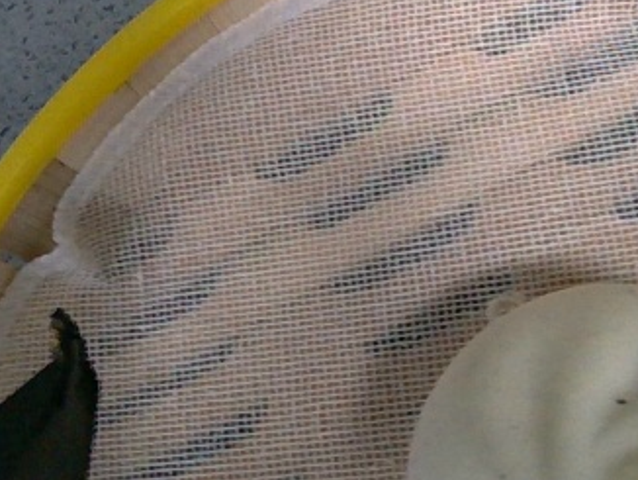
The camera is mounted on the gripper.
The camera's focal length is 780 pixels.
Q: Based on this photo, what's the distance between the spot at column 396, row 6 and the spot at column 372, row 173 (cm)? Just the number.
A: 3.1
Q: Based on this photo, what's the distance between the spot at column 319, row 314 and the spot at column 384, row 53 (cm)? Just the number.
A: 5.0
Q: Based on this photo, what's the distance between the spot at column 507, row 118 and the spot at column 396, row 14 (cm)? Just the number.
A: 2.8
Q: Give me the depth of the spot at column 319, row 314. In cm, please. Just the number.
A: 14.3
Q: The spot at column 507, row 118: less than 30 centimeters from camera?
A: yes
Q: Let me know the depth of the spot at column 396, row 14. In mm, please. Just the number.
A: 142
